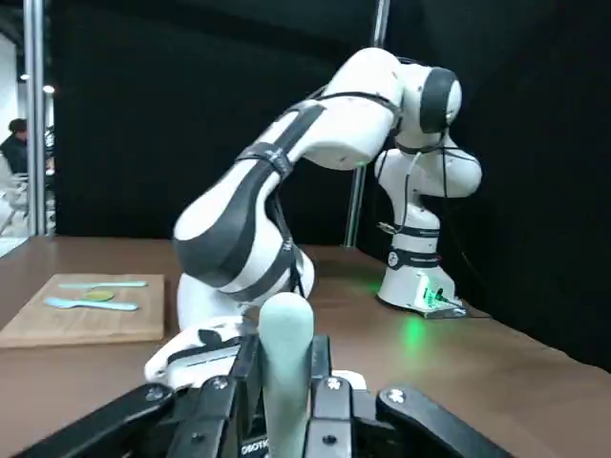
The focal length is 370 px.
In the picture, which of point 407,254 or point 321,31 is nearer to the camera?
point 407,254

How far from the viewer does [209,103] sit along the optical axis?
1.242 metres

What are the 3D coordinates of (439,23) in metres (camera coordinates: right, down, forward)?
(0.387, -0.617, 1.072)

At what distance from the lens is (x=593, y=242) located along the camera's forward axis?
2.314 ft

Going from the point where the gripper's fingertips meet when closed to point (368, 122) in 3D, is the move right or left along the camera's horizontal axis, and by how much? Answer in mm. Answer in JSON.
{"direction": "right", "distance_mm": 87}

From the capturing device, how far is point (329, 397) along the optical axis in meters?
0.102

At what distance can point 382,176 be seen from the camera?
2.939 ft

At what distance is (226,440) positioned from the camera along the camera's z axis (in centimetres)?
9.0

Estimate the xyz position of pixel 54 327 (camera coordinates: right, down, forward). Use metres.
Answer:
(-0.410, 0.152, 0.597)

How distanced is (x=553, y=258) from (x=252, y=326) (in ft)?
2.270

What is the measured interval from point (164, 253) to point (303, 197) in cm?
56.0

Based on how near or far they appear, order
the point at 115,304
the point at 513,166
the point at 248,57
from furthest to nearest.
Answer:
the point at 248,57 > the point at 513,166 > the point at 115,304

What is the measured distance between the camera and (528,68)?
0.824 metres

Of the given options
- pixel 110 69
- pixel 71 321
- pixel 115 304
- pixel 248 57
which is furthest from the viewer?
pixel 248 57

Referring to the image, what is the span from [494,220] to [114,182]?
1.135 m

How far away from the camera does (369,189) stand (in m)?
1.467

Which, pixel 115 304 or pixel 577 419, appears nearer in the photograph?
pixel 577 419

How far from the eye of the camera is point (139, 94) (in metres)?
1.168

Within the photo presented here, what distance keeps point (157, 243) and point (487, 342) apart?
1.005m

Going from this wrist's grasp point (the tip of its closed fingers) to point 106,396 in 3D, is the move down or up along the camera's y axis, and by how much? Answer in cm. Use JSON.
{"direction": "down", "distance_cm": 15.6}

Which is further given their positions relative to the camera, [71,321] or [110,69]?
[110,69]

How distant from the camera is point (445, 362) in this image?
25.98 inches

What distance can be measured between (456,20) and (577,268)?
0.728 meters

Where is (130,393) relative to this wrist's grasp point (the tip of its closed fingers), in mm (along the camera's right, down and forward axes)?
(-42, -5, -51)

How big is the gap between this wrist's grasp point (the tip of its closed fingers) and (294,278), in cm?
25.9

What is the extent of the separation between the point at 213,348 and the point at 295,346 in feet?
0.660

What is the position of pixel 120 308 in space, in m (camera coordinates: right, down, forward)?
(-0.349, 0.139, 0.690)
